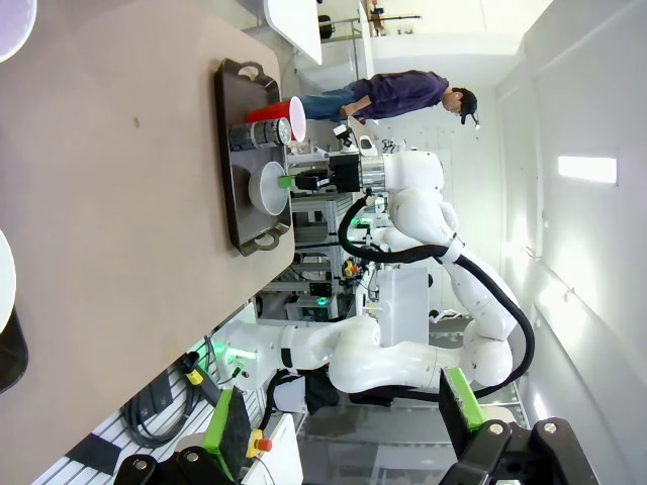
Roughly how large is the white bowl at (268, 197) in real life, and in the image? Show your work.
Real span: about 10.9 cm
Edges: (263, 167), (273, 215)
Span in pixels = sqrt((273 - 263)^2 + (215 - 167)^2) = 49 px
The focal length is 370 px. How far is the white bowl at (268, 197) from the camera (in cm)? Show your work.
Distance = focal length * real span / span in pixels = 370 * 10.9 / 49 = 82.3 cm
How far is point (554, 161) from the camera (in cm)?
289.5
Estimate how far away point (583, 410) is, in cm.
221.4
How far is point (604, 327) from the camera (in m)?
2.109
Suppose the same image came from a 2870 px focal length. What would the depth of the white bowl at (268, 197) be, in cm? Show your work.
Distance = focal length * real span / span in pixels = 2870 * 10.9 / 49 = 638.4 cm
